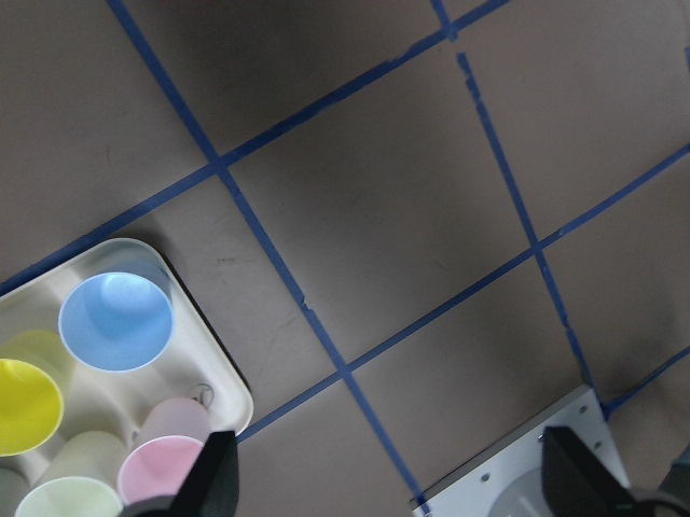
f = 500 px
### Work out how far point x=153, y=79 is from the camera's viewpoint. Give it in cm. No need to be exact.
Estimated at 40 centimeters.

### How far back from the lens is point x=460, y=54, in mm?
464 millimeters.

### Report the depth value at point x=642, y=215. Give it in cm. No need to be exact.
Approximately 57 centimeters.

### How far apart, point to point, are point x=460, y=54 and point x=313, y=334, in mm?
Around 300 millimeters.

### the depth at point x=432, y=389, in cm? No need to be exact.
It's about 55 centimeters away.

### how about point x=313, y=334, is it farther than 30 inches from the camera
no

